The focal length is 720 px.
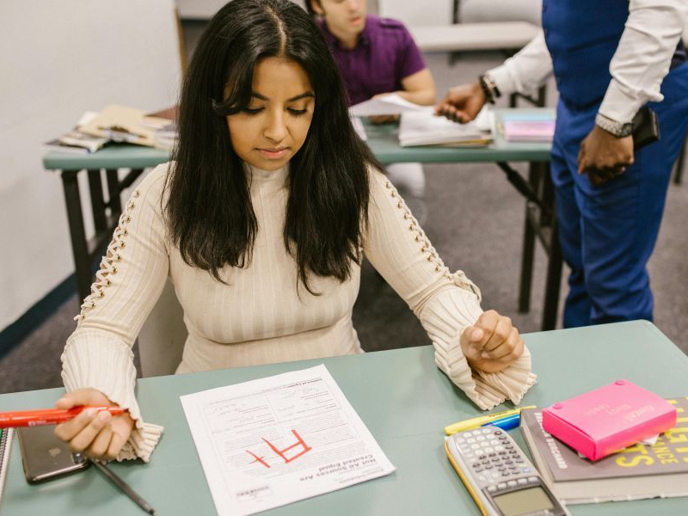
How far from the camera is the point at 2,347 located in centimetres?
246

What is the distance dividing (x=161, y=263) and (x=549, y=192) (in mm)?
1561

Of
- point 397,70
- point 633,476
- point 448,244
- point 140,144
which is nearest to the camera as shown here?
point 633,476

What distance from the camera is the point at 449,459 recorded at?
0.86m

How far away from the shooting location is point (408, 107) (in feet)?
6.50

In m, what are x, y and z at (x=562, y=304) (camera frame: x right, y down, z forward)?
(0.84, 0.18, 2.73)

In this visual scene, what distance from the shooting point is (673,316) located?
101 inches

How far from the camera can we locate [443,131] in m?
2.11

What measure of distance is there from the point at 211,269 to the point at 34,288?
5.78ft

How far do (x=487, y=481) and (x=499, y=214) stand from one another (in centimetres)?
289

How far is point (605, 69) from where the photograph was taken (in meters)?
1.54

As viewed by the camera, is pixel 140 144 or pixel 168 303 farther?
pixel 140 144

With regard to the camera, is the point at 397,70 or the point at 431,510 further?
the point at 397,70

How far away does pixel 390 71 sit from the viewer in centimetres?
258

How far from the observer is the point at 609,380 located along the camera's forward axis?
0.99m

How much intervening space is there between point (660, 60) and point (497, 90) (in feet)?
2.13

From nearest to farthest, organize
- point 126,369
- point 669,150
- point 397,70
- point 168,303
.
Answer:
point 126,369 < point 168,303 < point 669,150 < point 397,70

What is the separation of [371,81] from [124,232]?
5.37ft

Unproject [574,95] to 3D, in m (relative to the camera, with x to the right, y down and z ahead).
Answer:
(0.53, -0.37, 1.62)

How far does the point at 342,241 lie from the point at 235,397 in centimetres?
34

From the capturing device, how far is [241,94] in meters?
1.01

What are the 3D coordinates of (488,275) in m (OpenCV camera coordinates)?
(0.60, 0.07, 2.93)
